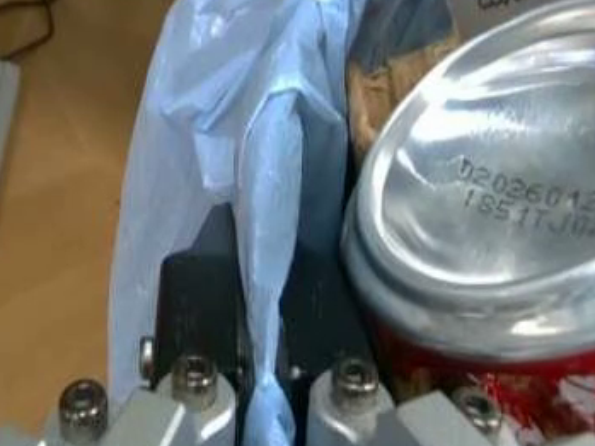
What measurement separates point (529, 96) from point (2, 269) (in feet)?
2.797

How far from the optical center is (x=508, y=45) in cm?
11.0

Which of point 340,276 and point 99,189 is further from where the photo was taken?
point 99,189

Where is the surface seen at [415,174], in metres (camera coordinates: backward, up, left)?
(-0.109, 0.007, -0.021)

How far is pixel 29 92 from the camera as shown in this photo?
3.138ft

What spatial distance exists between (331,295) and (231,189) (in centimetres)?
2.7

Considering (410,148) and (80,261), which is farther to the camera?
(80,261)

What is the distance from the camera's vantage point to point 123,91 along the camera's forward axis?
1.061 meters

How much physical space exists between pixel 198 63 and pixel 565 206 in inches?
2.94

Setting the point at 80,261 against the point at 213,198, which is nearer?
the point at 213,198

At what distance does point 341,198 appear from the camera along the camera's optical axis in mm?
118

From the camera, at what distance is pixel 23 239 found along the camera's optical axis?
2.722 ft

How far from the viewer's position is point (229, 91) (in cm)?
11.8

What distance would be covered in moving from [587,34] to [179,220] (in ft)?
0.266

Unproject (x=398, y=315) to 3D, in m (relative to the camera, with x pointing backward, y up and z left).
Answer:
(-0.102, -0.012, -0.017)

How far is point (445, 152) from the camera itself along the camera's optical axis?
0.358 feet

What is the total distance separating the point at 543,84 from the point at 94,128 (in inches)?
38.88

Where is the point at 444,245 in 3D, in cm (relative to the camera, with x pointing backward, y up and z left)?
(-10.3, -0.3, -2.5)

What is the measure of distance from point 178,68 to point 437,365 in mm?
74

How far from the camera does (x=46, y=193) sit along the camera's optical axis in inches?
34.87

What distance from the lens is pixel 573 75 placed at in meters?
0.106
